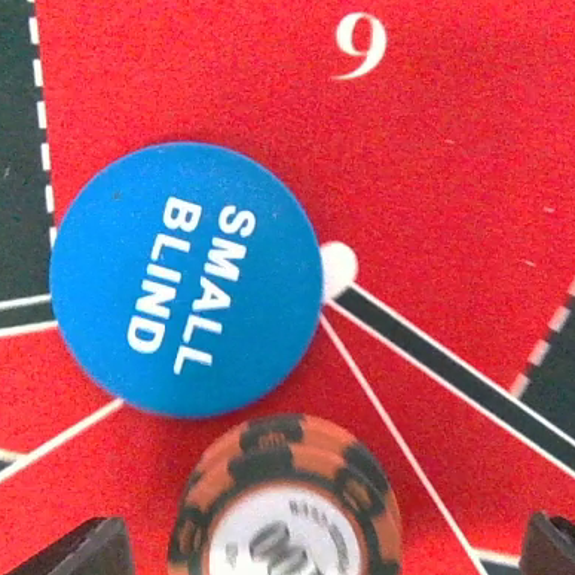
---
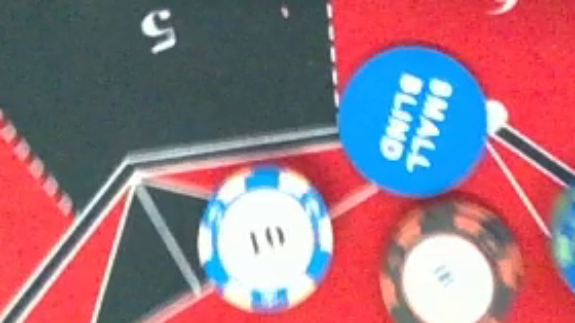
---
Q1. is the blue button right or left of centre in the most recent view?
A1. right

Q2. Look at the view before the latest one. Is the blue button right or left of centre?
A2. left

